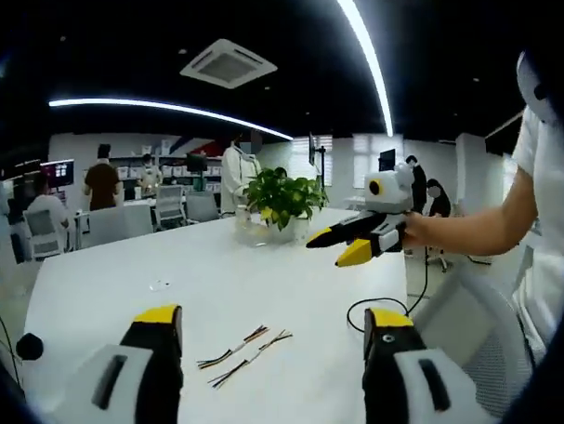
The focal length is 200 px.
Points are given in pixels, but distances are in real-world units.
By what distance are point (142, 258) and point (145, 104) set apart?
3824mm

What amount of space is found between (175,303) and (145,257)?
14.65 inches

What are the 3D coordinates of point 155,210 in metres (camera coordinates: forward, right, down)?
(2.397, -1.814, -0.032)

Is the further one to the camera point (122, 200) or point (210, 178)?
point (210, 178)

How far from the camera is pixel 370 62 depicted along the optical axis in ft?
5.485

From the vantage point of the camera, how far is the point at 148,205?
1.081 meters

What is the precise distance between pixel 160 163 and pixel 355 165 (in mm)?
5528

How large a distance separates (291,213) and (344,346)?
0.631 meters

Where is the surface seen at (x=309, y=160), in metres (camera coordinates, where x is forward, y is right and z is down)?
(2.186, 0.321, -0.593)

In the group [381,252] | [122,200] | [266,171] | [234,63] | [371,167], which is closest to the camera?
[381,252]

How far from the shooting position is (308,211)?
2.905ft

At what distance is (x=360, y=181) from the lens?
5.244 m

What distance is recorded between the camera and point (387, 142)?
476.4 centimetres

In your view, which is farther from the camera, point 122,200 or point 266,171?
point 122,200

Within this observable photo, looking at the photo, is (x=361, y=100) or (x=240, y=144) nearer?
(x=240, y=144)

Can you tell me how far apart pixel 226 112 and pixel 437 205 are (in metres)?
4.656

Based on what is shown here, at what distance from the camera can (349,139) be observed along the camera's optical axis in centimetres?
538.4

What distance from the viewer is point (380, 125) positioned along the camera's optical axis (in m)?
4.481

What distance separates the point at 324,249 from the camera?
801 millimetres

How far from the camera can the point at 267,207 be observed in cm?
81.2

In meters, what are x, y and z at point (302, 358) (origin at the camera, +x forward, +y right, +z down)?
(0.258, 0.036, 0.243)

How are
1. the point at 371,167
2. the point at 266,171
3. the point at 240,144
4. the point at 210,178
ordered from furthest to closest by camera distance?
the point at 210,178
the point at 371,167
the point at 240,144
the point at 266,171

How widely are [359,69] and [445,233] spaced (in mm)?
2933
